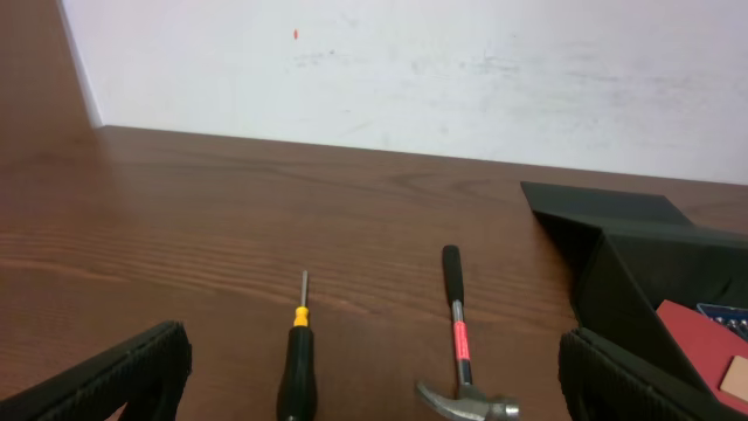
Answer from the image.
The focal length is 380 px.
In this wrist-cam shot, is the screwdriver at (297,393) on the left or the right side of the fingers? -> left
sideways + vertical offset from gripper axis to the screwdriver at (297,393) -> 5.0cm left, 13.8cm down.
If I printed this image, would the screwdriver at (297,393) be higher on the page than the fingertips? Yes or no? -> No.
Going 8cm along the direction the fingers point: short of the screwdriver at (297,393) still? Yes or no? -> Yes.
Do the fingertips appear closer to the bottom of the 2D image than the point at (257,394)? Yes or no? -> No.
